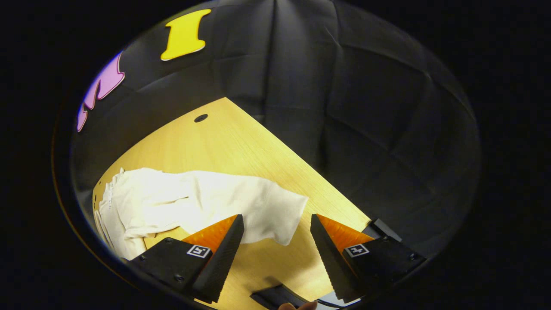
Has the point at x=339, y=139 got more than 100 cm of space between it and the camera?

No.

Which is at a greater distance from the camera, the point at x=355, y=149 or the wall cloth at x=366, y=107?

The point at x=355, y=149.

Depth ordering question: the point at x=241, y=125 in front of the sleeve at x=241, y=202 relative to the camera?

No.

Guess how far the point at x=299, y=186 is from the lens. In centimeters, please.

~21.1 cm.

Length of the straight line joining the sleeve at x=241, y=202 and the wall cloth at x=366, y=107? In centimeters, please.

~48.3 cm.

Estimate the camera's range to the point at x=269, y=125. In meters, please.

~0.703 m.

